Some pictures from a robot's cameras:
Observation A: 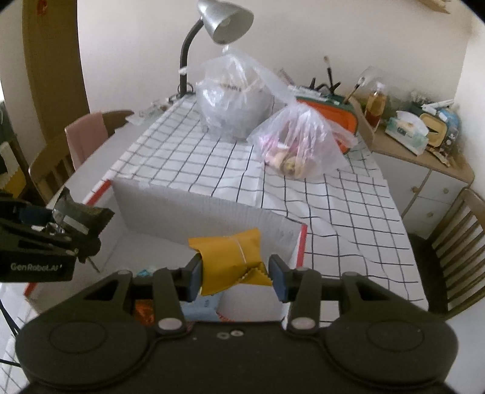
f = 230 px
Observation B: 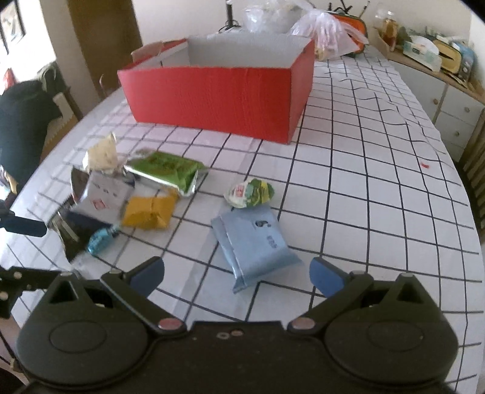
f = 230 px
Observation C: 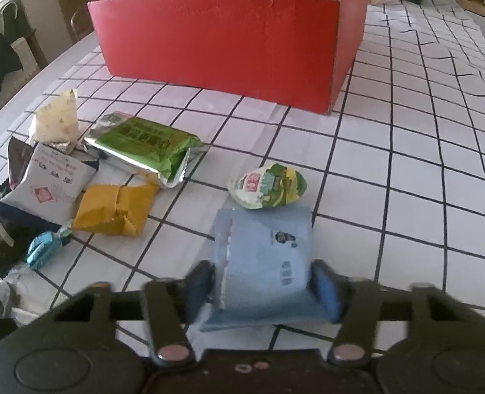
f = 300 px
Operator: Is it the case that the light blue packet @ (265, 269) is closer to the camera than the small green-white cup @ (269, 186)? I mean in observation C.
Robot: Yes.
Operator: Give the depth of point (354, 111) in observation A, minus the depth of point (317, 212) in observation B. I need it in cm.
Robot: 24.1 cm.
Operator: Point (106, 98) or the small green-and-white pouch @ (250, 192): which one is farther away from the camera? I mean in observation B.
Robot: Point (106, 98).
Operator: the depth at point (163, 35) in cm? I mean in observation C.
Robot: 24.7 cm.
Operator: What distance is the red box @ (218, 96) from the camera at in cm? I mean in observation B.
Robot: 25.6 cm.
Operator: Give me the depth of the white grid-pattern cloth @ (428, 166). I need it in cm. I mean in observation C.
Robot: 20.4 cm.
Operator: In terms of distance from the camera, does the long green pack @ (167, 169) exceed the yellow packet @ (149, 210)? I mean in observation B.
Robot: Yes.
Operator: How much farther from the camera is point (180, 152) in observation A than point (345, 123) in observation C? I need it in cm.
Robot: 28.9 cm.
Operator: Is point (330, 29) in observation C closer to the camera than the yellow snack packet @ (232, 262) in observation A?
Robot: No.
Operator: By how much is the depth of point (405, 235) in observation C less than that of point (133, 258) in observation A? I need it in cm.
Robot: 14.5 cm.
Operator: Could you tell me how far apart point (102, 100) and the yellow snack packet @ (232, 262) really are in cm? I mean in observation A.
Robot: 118.8 cm.
